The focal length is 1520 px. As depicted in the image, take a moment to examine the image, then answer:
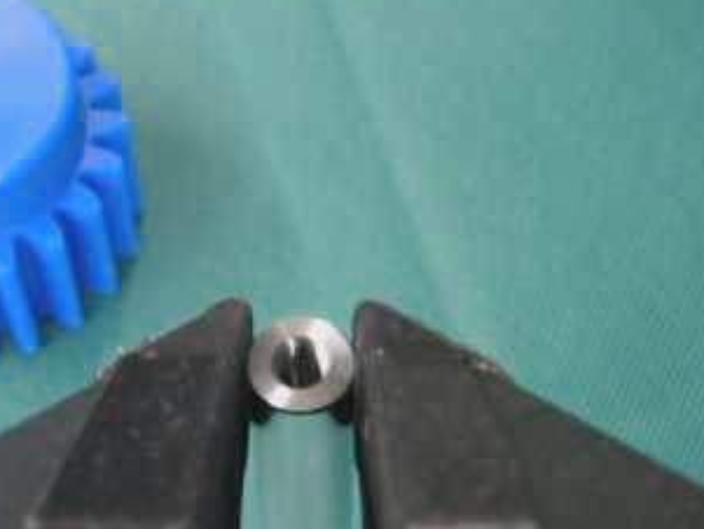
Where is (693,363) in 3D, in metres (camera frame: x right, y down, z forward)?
(0.064, 0.019, 0.287)

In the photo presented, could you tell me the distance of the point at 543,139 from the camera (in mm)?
315

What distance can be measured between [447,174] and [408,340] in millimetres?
176

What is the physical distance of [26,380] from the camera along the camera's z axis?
0.927 ft

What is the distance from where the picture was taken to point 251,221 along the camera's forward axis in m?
0.302

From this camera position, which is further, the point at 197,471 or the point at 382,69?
the point at 382,69

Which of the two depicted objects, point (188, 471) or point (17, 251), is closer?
point (188, 471)

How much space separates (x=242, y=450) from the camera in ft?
0.463

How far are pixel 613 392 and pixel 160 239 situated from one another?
92 millimetres

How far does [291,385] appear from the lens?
0.146 metres

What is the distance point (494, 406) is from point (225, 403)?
0.022 metres

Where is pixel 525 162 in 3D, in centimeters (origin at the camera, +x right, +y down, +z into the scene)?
(3.5, -2.1, 31.1)

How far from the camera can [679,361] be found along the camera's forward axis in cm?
28.7

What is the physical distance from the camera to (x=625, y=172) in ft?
1.019

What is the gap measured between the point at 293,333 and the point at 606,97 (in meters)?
0.191

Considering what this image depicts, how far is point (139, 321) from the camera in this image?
0.290 metres

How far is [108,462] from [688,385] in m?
0.196

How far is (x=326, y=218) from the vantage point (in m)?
0.303

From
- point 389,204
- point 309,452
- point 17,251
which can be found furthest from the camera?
point 389,204

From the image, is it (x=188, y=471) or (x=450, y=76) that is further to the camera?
(x=450, y=76)

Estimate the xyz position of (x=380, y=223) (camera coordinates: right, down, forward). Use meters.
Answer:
(0.006, -0.008, 0.303)

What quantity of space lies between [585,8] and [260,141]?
79 millimetres

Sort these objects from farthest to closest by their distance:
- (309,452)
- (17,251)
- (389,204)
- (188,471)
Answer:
1. (389,204)
2. (17,251)
3. (309,452)
4. (188,471)
